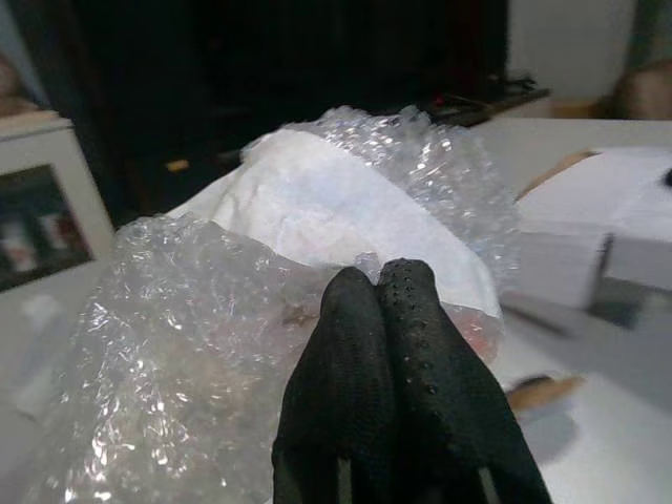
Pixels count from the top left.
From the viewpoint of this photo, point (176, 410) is 0.106 m away.
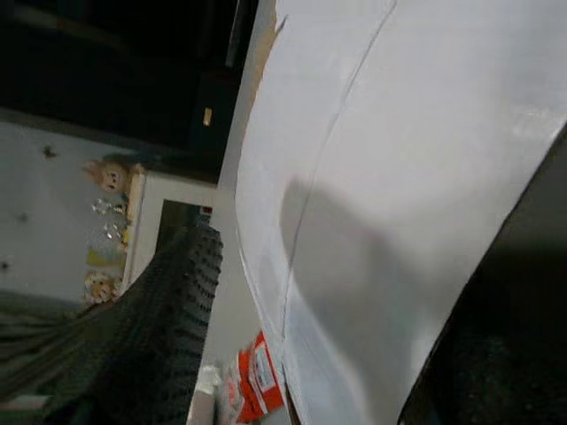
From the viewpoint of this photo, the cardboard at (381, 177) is 0.075 m away.
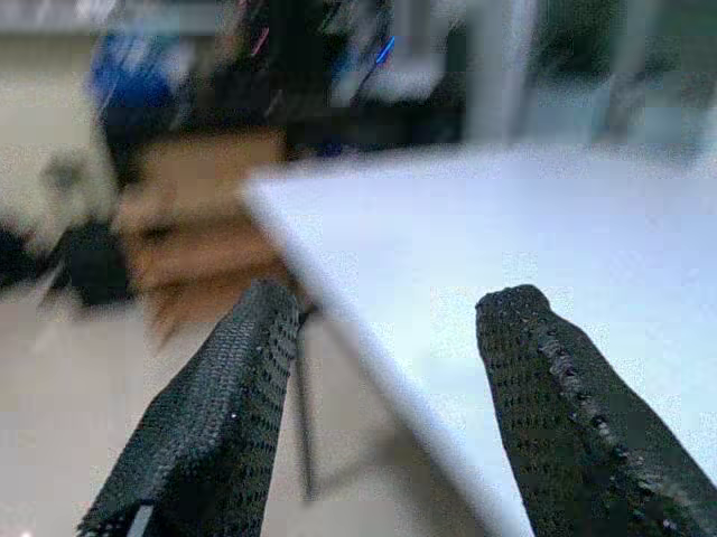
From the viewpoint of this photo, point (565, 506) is 0.067 m away.
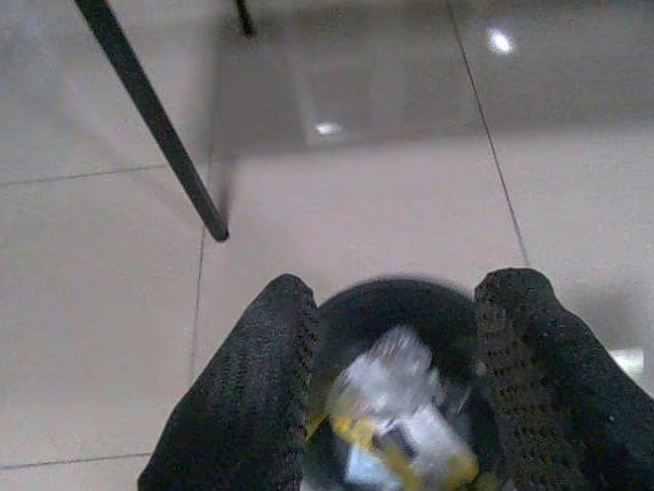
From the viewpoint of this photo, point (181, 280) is 0.814 m away.
